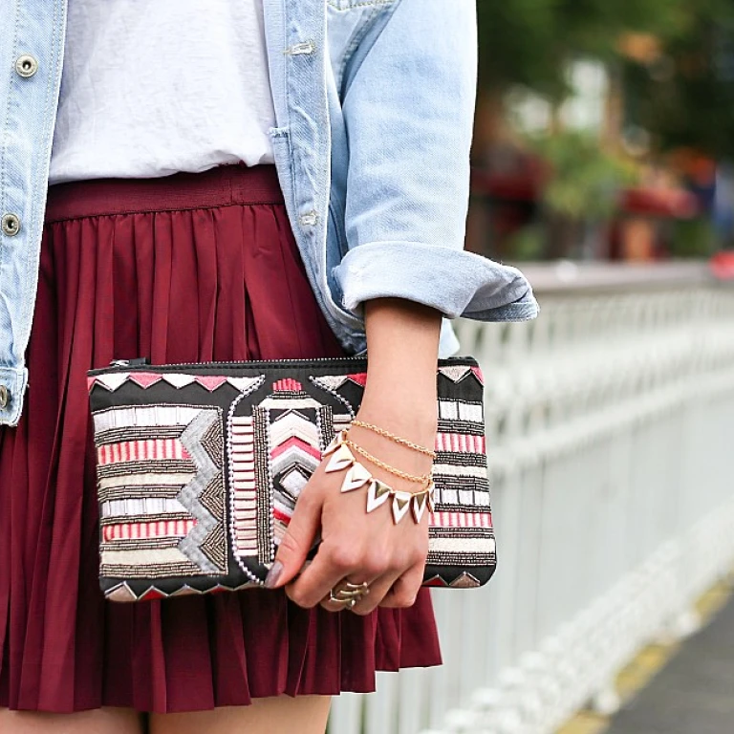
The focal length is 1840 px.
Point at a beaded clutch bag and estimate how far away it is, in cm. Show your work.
Location: (257, 466)
Endpoints: (97, 472), (484, 461)
Size in pixels = √((484 − 97)² + (472 − 461)²) = 387 px
Actual size ≈ 25.0 cm
Depth = focal length × actual size / size in pixels = 1840 × 25.0 / 387 = 118.9 cm
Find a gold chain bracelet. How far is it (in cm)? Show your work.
Location: (376, 485)
Endpoints: (324, 451), (433, 511)
Size in pixels = √((433 − 324)² + (511 − 451)²) = 124 px
Actual size ≈ 7.9 cm
Depth = focal length × actual size / size in pixels = 1840 × 7.9 / 124 = 117.2 cm
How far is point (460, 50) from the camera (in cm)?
127.4
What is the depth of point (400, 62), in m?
1.261
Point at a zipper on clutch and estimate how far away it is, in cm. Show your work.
Location: (249, 364)
Endpoints: (89, 373), (473, 361)
Size in pixels = √((473 − 89)² + (373 − 361)²) = 384 px
Actual size ≈ 25.1 cm
Depth = focal length × actual size / size in pixels = 1840 × 25.1 / 384 = 120.3 cm
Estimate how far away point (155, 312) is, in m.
1.231
